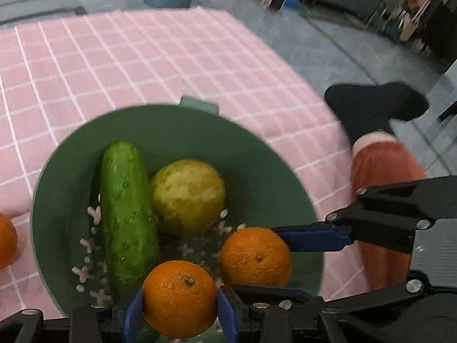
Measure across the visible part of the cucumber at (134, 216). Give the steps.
True size ≈ 3.8 cm
Opposite edges: (101, 221), (155, 214)
Apparent size = √((155 − 101)² + (221 − 214)²) = 54 px
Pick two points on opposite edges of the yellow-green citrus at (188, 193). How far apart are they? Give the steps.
True size ≈ 5.8 cm
Opposite edges: (184, 159), (193, 235)
Apparent size = √((193 − 184)² + (235 − 159)²) = 77 px
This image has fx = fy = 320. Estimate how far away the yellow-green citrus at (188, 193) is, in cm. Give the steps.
Distance from the camera = focal length × true size ÷ apparent size = 320 × 5.8 ÷ 77 = 24.1 cm
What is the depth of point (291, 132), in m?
0.394
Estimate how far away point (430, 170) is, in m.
1.390
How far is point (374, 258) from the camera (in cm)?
29.7
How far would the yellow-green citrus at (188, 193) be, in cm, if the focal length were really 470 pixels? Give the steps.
Distance from the camera = focal length × true size ÷ apparent size = 470 × 5.8 ÷ 77 = 35.4 cm
